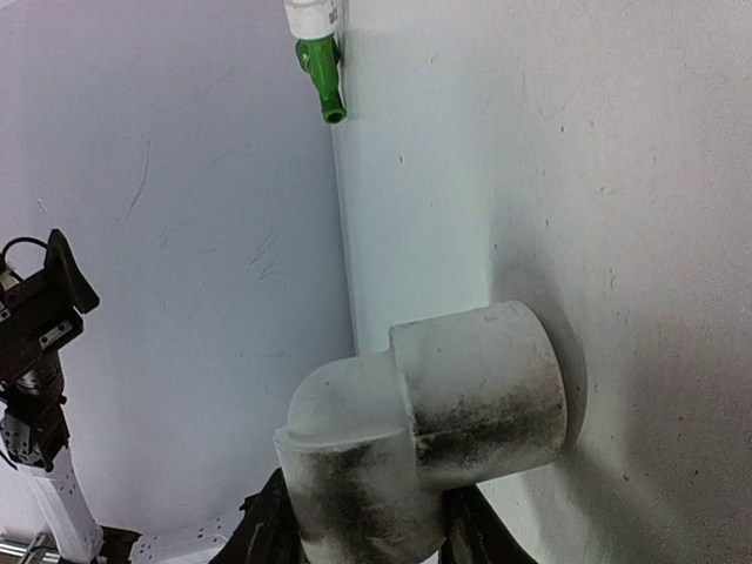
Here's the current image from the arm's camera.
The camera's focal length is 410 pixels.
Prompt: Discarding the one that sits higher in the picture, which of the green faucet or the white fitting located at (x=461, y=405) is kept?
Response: the white fitting

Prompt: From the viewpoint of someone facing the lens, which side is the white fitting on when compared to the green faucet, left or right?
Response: left

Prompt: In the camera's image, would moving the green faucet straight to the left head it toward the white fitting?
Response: no

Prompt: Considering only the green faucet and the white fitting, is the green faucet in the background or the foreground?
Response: the background

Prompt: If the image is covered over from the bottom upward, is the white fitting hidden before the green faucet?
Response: yes

